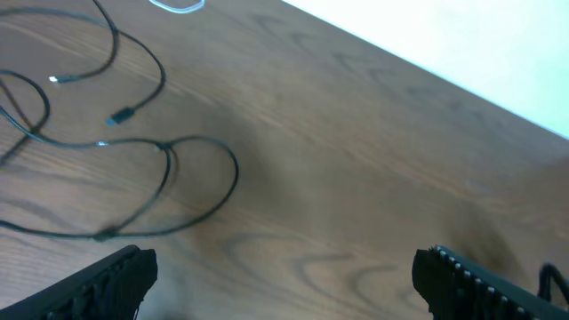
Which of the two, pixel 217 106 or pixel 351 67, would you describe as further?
pixel 351 67

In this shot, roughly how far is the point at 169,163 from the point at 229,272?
0.182m

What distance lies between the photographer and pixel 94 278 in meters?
0.069

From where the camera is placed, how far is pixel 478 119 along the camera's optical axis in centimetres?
75.8

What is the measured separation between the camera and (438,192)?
1.971ft

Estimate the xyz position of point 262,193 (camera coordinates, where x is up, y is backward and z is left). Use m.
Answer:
(-0.053, -0.464, 0.038)

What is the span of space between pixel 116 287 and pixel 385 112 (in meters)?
0.641

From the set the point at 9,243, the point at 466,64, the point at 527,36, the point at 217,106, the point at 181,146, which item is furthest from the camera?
the point at 466,64

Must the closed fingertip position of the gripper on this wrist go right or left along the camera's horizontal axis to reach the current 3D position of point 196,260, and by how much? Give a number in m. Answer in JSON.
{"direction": "left", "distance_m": 0.121}

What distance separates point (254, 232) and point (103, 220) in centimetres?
20.2

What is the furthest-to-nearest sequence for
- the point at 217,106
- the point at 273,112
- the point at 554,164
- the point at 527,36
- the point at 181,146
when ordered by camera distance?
the point at 554,164, the point at 527,36, the point at 273,112, the point at 217,106, the point at 181,146

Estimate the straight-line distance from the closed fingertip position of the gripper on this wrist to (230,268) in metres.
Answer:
0.338

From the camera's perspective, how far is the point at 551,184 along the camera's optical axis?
75.6 cm

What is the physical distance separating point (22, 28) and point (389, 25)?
0.700m

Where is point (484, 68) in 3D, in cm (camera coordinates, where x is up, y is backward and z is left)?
(23.6, -73.0, -50.4)

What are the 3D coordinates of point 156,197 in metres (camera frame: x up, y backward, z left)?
(-0.053, -0.405, 0.183)

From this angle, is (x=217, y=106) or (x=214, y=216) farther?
(x=217, y=106)

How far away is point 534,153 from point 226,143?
0.843 metres

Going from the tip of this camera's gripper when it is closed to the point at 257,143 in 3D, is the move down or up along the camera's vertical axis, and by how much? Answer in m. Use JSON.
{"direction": "up", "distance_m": 0.062}

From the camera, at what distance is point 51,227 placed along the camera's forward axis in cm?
34.9

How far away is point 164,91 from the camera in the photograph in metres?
0.474

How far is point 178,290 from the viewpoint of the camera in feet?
1.216

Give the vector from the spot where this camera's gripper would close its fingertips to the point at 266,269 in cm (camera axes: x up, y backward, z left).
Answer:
(-12.5, -32.4, 2.9)

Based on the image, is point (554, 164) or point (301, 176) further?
point (554, 164)

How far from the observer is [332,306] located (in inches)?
16.97

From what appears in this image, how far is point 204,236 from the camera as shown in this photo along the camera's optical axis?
40.8cm

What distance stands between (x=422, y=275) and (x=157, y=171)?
40.4 centimetres
